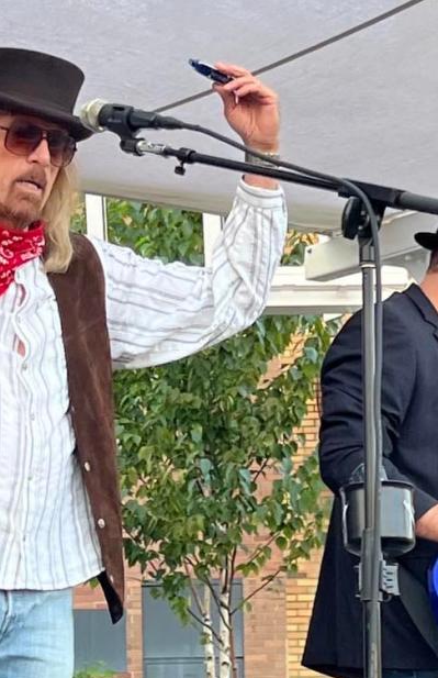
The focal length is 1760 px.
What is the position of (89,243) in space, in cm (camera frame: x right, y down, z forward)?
(-24, -18, 333)

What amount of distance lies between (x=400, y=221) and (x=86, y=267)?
4.15 meters

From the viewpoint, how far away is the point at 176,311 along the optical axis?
3.38 m

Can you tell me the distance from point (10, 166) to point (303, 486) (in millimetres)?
10302

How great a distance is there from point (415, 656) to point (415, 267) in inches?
159

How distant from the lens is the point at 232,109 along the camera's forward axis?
342cm

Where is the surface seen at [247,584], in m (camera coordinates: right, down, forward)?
(0.36, 3.08, 22.08)

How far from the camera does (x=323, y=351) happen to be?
13.1 m

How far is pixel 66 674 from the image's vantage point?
9.96 ft

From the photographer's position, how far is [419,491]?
363cm

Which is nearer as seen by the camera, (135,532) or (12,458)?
(12,458)

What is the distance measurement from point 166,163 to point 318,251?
1436 mm

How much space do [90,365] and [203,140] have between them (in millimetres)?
3473

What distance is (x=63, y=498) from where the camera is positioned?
306 centimetres

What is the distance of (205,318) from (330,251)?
14.2ft

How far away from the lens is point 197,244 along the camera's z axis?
12721mm

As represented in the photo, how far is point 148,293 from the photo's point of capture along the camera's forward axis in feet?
11.0

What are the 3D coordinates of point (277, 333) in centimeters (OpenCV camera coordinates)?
(41, -4, 1250)

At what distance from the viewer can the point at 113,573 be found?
310 cm
